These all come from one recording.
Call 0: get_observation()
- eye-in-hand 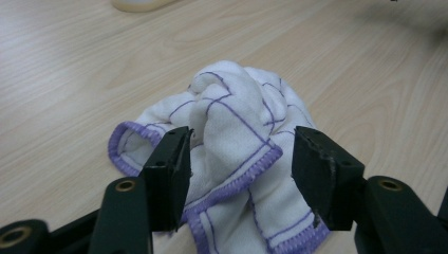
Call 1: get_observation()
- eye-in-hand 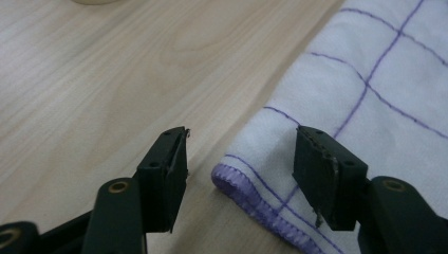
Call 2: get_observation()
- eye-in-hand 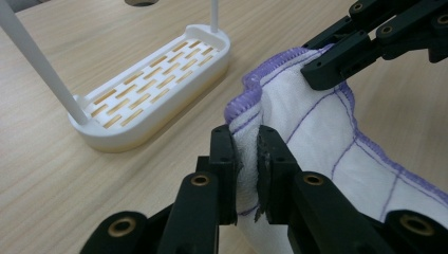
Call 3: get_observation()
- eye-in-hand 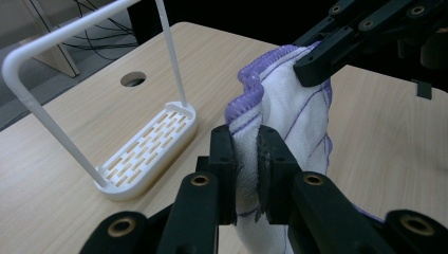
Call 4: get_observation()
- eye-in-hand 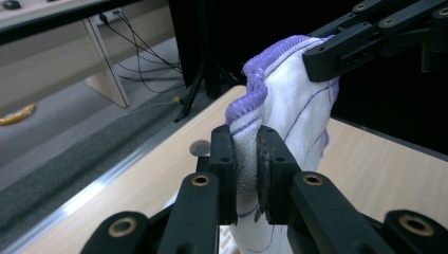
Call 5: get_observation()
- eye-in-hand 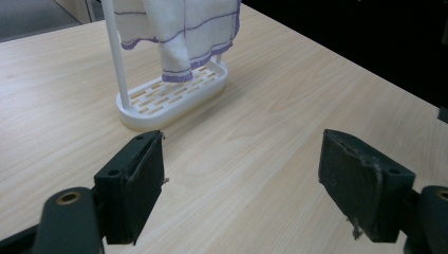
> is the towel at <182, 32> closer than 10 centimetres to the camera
no
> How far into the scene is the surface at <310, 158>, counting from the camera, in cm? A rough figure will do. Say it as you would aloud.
twenty-nine centimetres
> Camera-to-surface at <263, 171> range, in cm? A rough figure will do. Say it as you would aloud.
twenty-seven centimetres
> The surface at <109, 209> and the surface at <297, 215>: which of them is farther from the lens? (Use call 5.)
the surface at <297, 215>
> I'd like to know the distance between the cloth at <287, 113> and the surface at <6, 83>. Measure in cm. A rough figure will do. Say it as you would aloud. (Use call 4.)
one hundred fifty-two centimetres
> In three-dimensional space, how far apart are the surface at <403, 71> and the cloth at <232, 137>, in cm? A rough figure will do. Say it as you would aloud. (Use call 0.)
twenty-three centimetres
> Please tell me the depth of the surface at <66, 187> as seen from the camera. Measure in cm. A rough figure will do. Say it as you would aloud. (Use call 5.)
twenty-one centimetres
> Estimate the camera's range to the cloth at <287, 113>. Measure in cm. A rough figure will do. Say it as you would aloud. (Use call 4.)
twelve centimetres
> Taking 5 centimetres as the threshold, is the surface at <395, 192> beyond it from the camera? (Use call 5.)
yes
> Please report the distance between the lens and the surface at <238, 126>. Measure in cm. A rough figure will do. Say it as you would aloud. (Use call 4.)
nine centimetres
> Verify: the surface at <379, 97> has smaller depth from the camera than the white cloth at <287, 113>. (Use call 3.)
no
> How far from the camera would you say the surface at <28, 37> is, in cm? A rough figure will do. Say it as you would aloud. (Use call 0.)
twenty-three centimetres
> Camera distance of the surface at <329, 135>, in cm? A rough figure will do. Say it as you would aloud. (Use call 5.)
nine centimetres
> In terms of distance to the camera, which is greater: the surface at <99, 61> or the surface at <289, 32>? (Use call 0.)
the surface at <289, 32>
